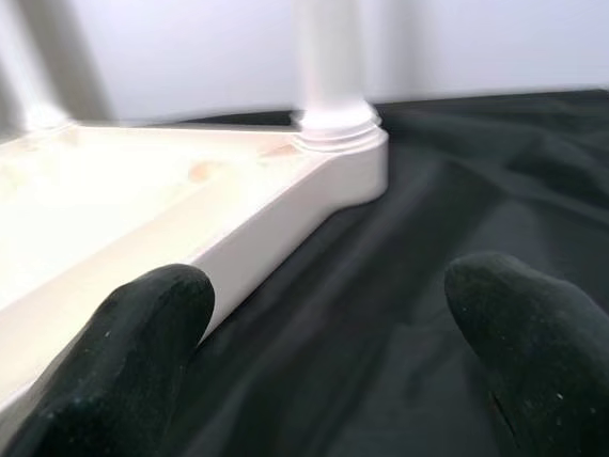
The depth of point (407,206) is 27cm.
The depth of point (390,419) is 14cm.
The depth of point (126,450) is 6cm.
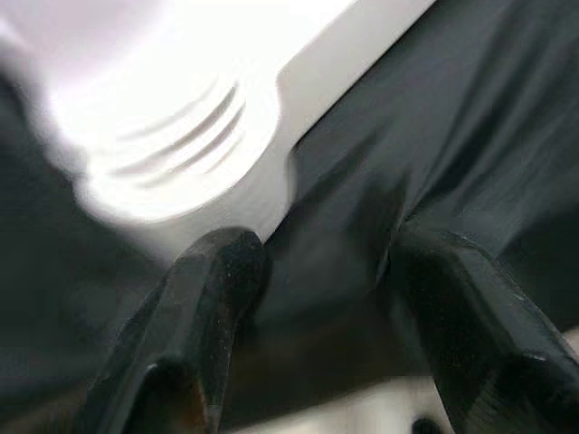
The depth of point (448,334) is 7cm.
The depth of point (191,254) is 8cm.
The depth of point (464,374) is 7cm.
